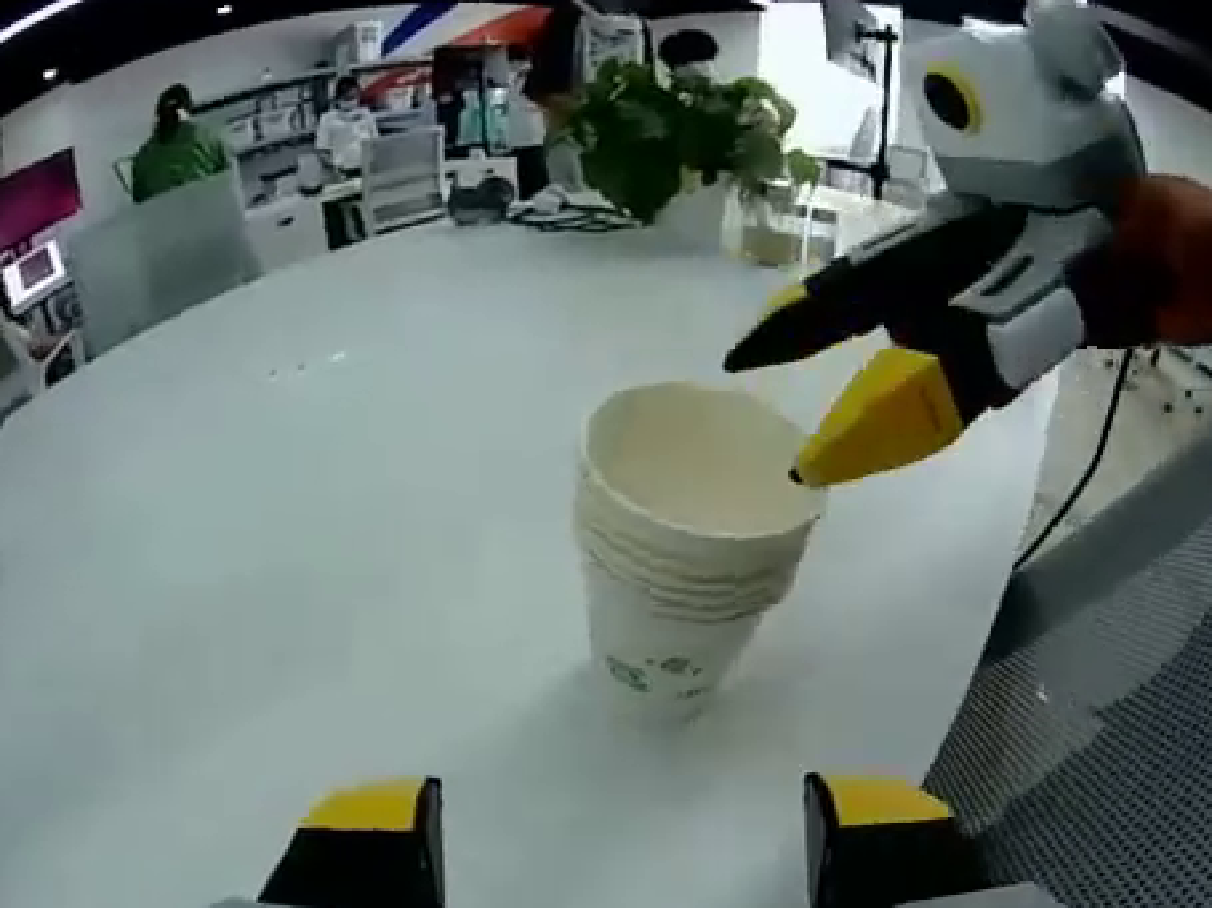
With depth measured from the camera, does `depth(the cup) > depth(the plant)` hold?
No.
Compared with the plant, does the cup need the focus ring turned more toward infinity?
No.
